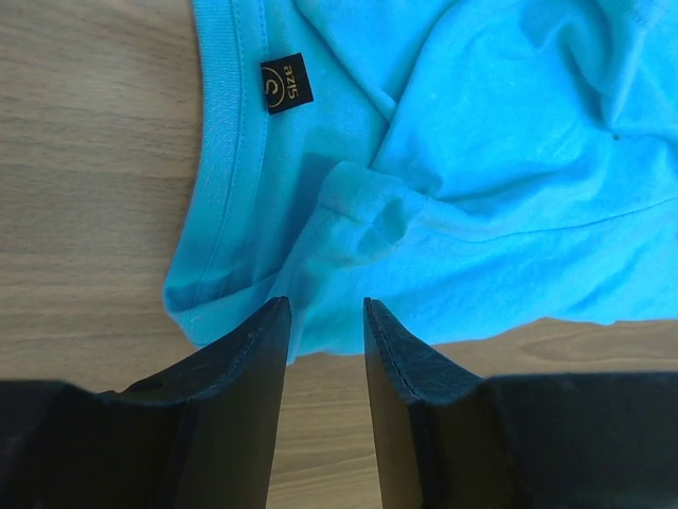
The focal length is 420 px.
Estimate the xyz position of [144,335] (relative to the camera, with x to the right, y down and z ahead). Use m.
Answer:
(-0.082, 0.031, 0.172)

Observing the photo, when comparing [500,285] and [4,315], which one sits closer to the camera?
[4,315]

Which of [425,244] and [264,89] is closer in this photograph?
[264,89]

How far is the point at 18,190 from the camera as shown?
137 millimetres

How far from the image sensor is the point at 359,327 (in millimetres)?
187

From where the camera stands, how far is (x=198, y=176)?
150 millimetres

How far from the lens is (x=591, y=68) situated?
6.71 inches

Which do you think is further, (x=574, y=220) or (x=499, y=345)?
(x=499, y=345)

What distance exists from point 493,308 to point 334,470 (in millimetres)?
130

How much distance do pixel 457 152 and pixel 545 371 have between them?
16.5 cm

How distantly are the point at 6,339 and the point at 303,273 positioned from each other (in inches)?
4.53

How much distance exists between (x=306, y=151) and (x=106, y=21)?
0.074 meters

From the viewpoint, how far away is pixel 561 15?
0.161 metres

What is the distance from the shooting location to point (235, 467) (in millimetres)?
82

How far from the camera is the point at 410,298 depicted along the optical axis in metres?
0.195

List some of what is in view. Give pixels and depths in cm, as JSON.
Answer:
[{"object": "small black cloth label", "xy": [287, 84], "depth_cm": 14.1}]

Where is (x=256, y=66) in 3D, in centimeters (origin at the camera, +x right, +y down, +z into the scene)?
(-2.9, -6.6, 14.1)

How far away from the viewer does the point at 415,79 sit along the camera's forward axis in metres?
0.155
